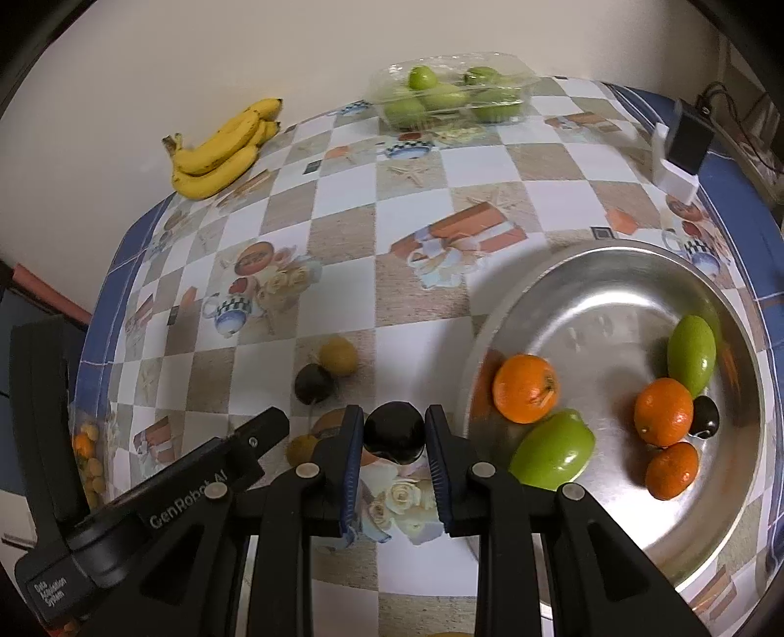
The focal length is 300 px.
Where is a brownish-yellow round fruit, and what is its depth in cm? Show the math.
Position in the image: (338, 356)
Edges: (325, 343), (354, 372)
Size in pixels = √((354 - 325)² + (372 - 343)²) = 41 px
True size ≈ 2.7 cm
Depth = focal length · true size / size in pixels = 300 · 2.7 / 41 = 19.8 cm
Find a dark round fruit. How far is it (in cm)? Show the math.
Position in the image: (393, 436)
Edges: (386, 458), (405, 402)
Size in pixels = √((405 - 386)² + (458 - 402)²) = 59 px
True size ≈ 2.5 cm
Depth = focal length · true size / size in pixels = 300 · 2.5 / 59 = 12.7 cm
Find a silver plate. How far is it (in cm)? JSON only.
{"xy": [600, 310], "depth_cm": 16.2}
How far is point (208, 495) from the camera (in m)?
0.062
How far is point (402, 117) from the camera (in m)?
0.262
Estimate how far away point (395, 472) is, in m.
0.170
